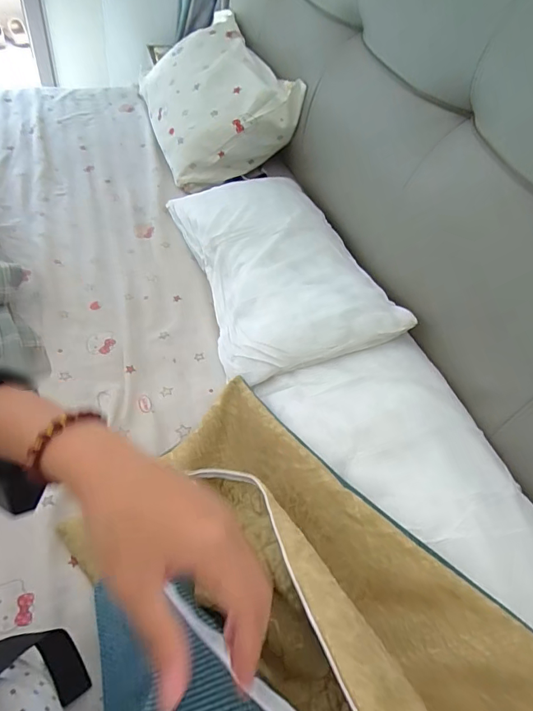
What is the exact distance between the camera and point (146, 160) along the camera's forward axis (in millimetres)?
1067

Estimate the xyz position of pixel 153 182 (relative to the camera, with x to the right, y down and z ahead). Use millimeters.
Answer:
(-267, -409, 1022)

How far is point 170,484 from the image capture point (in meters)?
0.255

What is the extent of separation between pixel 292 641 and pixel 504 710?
20.4cm

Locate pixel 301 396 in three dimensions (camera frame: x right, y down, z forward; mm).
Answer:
(50, 58, 659)

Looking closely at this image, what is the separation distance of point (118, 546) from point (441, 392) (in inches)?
21.43

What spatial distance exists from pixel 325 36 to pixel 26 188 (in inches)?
27.66

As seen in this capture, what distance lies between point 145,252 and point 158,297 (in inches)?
5.05

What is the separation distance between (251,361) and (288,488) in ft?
0.656

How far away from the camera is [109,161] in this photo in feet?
3.522

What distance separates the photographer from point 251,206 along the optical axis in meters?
0.878

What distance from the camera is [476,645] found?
46.5 centimetres

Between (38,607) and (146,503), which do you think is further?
(38,607)

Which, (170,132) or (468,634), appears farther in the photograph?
(170,132)

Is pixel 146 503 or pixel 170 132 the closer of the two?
pixel 146 503

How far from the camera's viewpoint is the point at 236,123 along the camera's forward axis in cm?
94.1

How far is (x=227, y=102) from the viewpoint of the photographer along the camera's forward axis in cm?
95.8

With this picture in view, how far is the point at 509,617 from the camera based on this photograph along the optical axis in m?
0.468

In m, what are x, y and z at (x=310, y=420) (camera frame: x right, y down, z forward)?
(0.060, 0.090, 0.631)

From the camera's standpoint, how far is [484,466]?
23.54 inches

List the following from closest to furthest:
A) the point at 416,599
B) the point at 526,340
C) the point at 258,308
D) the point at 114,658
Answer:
the point at 114,658 → the point at 416,599 → the point at 526,340 → the point at 258,308

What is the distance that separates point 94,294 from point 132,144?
502 mm

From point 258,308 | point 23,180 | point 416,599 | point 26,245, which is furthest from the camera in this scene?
point 23,180
